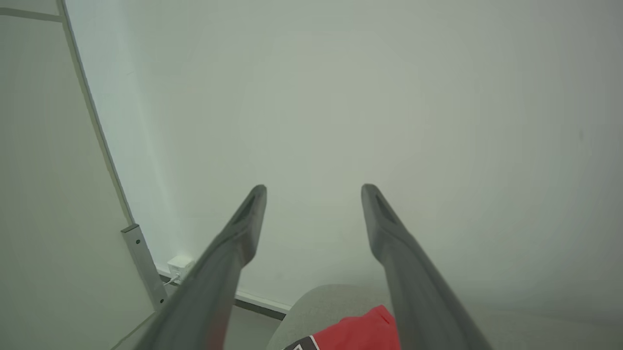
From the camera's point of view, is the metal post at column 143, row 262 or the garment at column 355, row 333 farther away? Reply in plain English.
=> The metal post is more distant.
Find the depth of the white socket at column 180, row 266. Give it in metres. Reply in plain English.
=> Approximately 0.766 m.
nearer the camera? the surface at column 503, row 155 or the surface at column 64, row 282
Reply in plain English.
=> The nearer one is the surface at column 503, row 155.
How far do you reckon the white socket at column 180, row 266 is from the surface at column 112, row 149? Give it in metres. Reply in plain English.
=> Straight line: 0.412 m.
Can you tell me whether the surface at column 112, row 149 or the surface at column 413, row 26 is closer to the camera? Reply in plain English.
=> Looks like the surface at column 413, row 26.
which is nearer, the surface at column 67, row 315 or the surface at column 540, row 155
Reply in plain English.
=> The surface at column 540, row 155, by the look of it.
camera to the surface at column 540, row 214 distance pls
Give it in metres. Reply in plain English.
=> The depth is 0.384 m.
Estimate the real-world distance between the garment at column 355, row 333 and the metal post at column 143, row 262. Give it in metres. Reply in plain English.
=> I get 0.663 m.
